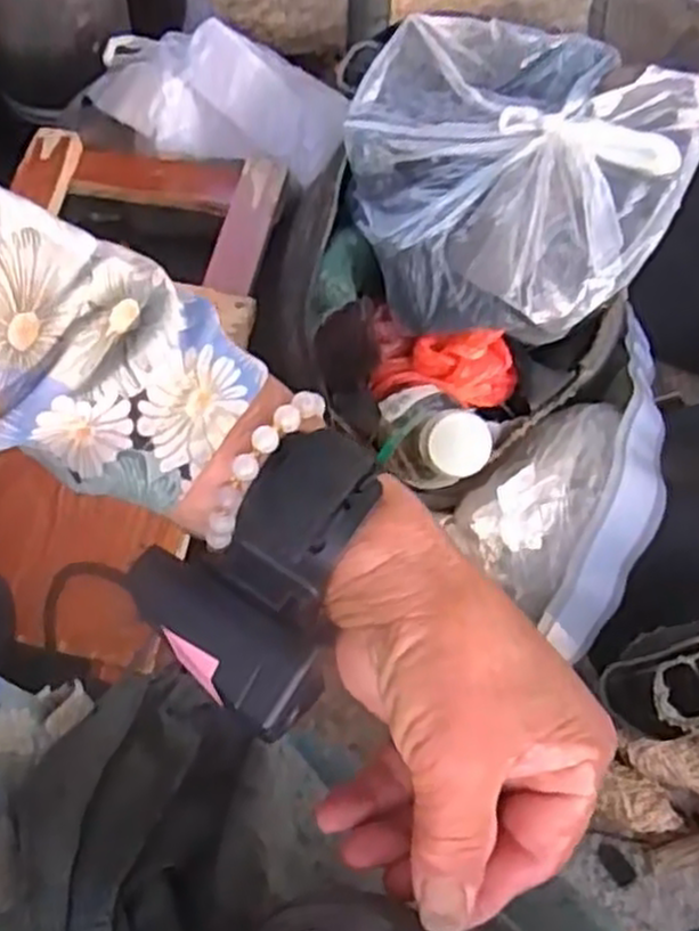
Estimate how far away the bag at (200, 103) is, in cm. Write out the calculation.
Edge pixels: (107, 42), (327, 166)
True span ≈ 21.0 cm
Span in the image = √((327 − 107)² + (166 − 42)²) = 253 px
Focal length ≈ 860 px
Distance from the camera = focal length × true span / span in the image = 860 × 21.0 / 253 = 71.4 cm
